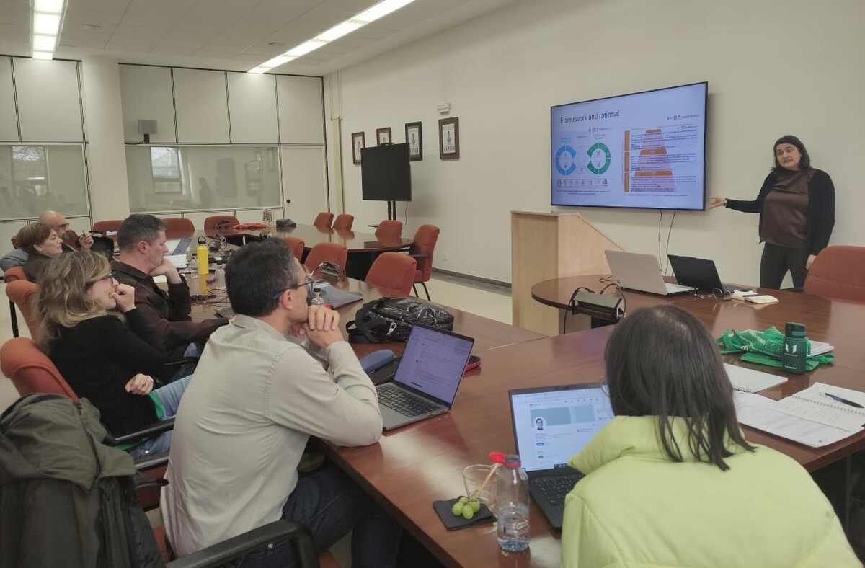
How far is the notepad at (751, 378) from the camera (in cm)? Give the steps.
Edge pixels: (724, 365), (787, 380)
Real span ~ 19.8 cm
Span in pixels = sqrt((787 - 724)**2 + (380 - 365)**2) = 65 px
Focal length ~ 630 px
Depth = focal length * real span / span in pixels = 630 * 19.8 / 65 = 191.9 cm
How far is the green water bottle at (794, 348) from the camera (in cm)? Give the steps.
Edge pixels: (798, 322), (793, 373)
Real span ~ 16.1 cm
Span in pixels = sqrt((798 - 793)**2 + (373 - 322)**2) = 51 px
Depth = focal length * real span / span in pixels = 630 * 16.1 / 51 = 198.9 cm
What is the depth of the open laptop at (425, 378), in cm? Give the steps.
Edge pixels: (432, 328), (393, 430)
Real span ~ 32.3 cm
Span in pixels = sqrt((432 - 393)**2 + (430 - 328)**2) = 109 px
Depth = focal length * real span / span in pixels = 630 * 32.3 / 109 = 186.7 cm
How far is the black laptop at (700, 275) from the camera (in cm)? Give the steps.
Edge pixels: (668, 255), (725, 292)
Real span ~ 35.0 cm
Span in pixels = sqrt((725 - 668)**2 + (292 - 255)**2) = 68 px
Depth = focal length * real span / span in pixels = 630 * 35.0 / 68 = 324.3 cm
